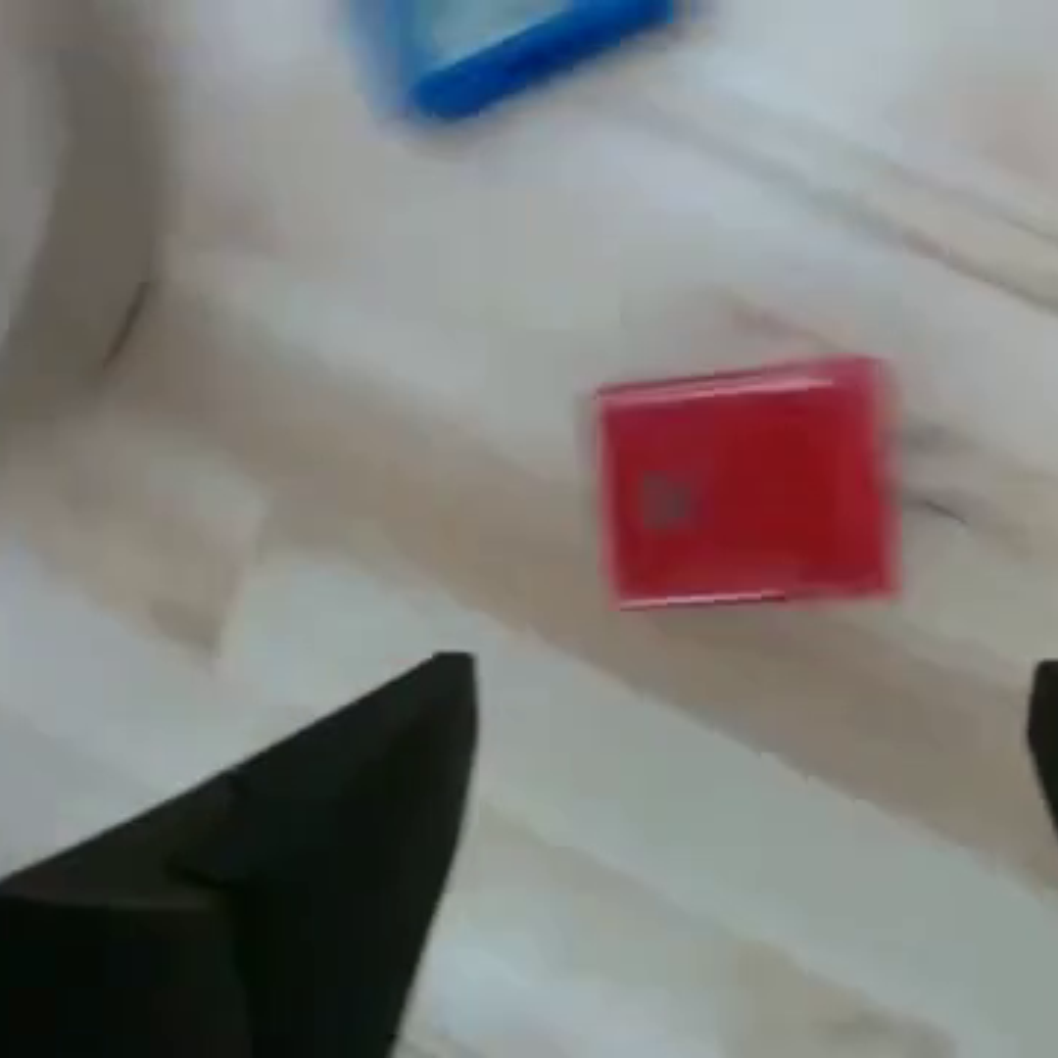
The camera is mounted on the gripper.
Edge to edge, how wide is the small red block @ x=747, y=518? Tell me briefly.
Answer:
roughly 2.0 inches
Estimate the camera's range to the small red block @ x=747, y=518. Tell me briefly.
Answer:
That's 6.9 inches.
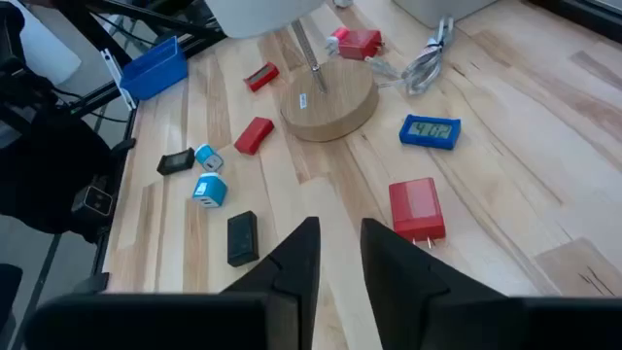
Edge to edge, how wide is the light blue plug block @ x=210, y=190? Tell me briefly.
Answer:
roughly 1.6 inches
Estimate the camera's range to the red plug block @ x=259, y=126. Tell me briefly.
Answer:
That's 19.0 inches.
